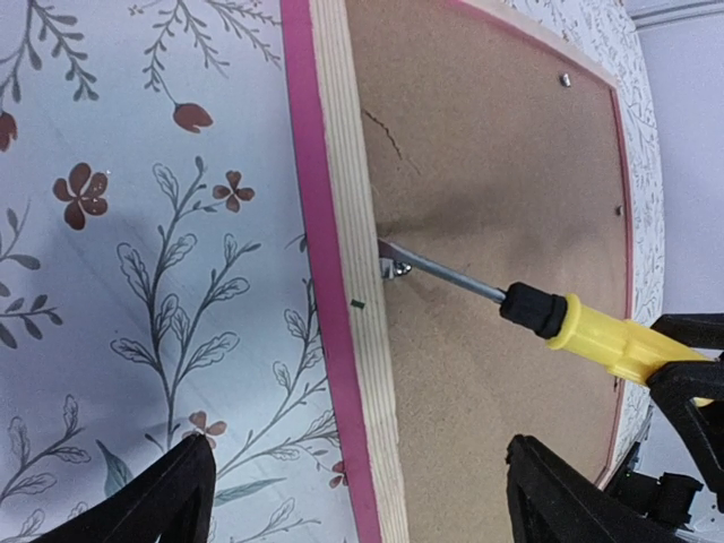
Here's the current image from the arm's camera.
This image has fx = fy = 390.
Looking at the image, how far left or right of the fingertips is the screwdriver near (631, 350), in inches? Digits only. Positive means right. +3.4
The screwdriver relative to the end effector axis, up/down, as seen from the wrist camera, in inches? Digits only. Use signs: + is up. +0.8
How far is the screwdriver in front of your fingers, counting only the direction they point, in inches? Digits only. 0.7
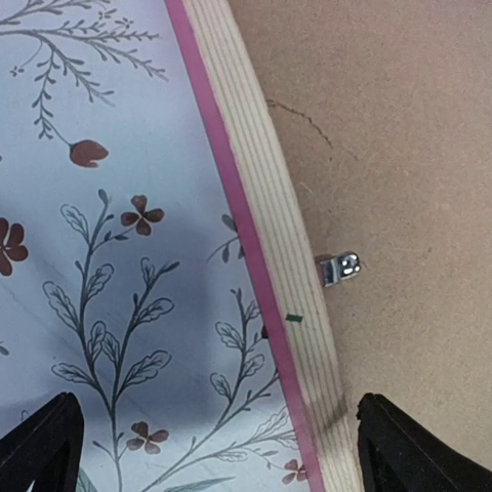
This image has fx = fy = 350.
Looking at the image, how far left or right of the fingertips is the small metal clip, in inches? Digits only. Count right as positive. +1.5
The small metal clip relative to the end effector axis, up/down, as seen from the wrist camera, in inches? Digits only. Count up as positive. +1.4
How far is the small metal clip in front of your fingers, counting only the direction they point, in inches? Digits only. 1.1
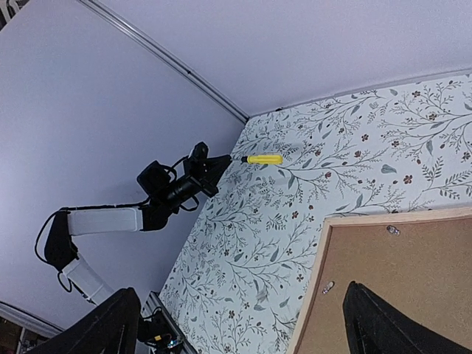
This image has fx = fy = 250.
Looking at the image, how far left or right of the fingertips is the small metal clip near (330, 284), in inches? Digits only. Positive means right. +5.6
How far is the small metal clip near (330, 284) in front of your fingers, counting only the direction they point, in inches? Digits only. 7.0
